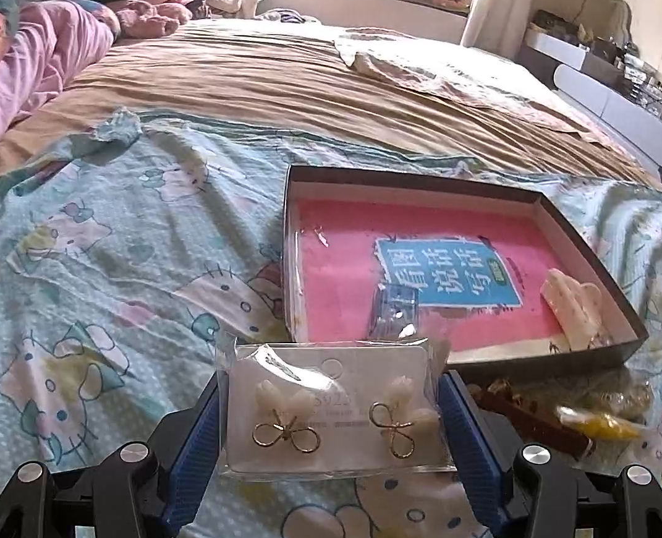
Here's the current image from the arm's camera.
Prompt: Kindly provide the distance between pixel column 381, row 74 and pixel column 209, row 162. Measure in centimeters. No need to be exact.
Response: Around 53 centimeters, point to point.

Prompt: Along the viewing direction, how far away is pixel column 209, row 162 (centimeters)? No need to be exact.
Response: It's roughly 39 centimeters from the lens.

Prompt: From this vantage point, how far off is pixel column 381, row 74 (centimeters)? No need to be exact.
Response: Maybe 75 centimeters.

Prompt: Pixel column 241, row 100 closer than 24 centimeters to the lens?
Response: no

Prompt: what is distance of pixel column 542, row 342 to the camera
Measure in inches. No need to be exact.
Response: It's 11 inches away.

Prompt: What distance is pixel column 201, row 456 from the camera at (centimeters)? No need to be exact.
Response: Estimated at 8 centimeters.

